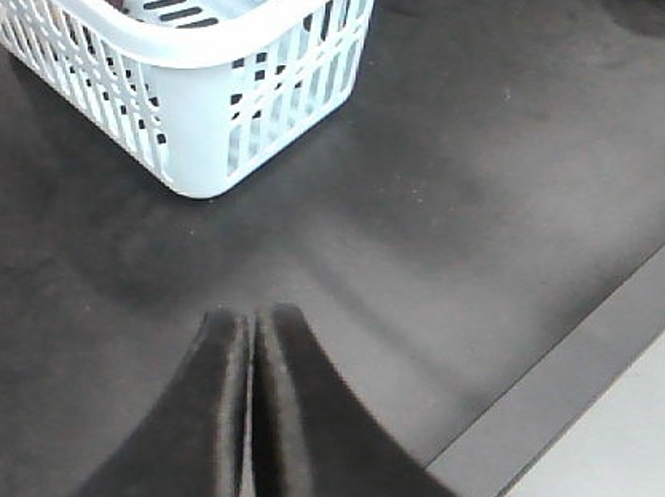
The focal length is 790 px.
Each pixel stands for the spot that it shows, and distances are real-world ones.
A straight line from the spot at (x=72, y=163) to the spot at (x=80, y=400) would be 155 mm long.
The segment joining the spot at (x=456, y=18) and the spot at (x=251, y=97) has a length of 234 mm.
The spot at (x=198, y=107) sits 382 mm from the camera.
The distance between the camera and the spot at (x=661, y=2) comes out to 605 mm.
